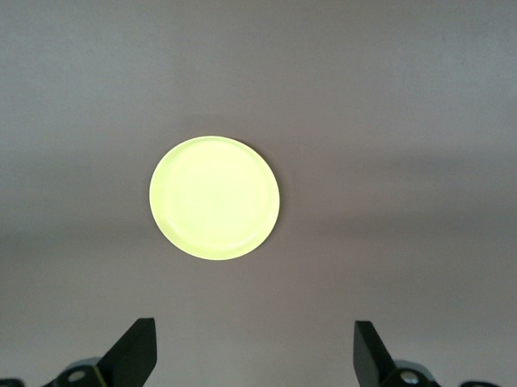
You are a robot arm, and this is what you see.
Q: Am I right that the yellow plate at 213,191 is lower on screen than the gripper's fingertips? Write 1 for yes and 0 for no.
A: 0
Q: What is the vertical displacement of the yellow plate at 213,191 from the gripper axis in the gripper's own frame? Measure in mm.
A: up 43
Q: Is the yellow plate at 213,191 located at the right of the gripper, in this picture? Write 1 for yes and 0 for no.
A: 0
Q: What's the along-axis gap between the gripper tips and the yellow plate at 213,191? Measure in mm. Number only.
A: 337
